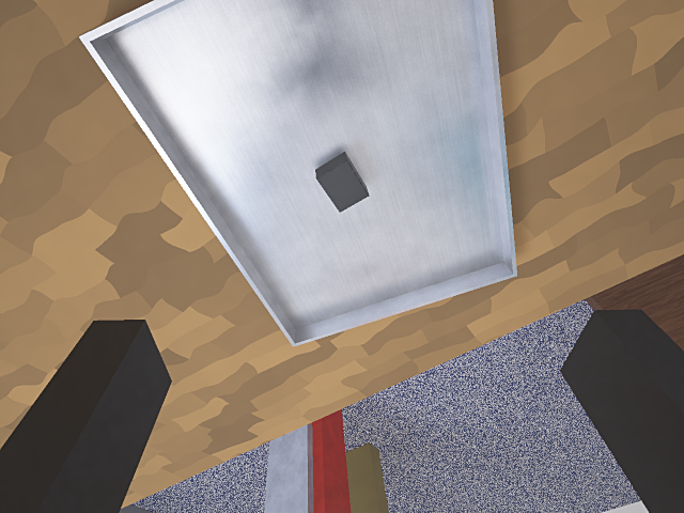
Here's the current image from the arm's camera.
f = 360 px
the tray at pixel (309, 106) → the block at pixel (341, 182) length (inches):
2.0
farther object (the spot at (667, 279) | the block at pixel (341, 182)):
spot at (667, 279)
the tray at pixel (309, 106) vs the spot at (284, 368) farther:
spot at (284, 368)
the spot at (138, 297) vs the spot at (377, 95) depth delta (inches):
3.2
lens-to-spot at (67, 165) distance (inches):
9.5
depth at the spot at (355, 293) (inches):
12.8
the spot at (83, 314) camera depth (inches):
12.5
